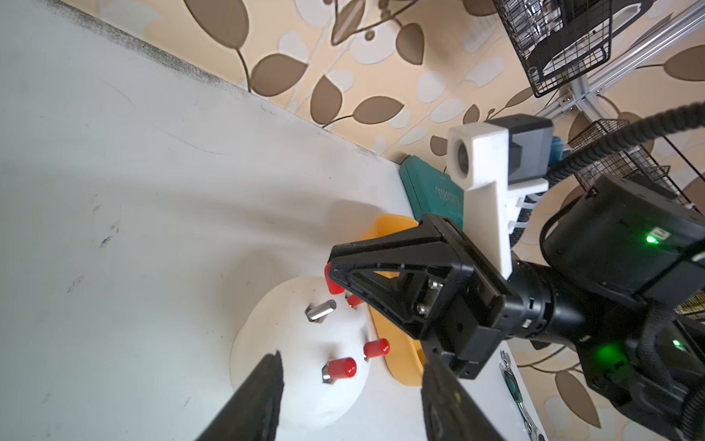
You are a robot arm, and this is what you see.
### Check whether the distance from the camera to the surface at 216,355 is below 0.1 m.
Nope.

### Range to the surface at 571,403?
60.9 cm.

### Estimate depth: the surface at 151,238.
24.7 cm.

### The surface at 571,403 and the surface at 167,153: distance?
92.5 cm.

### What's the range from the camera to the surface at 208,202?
30.2 cm.

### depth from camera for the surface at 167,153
29.6 cm.

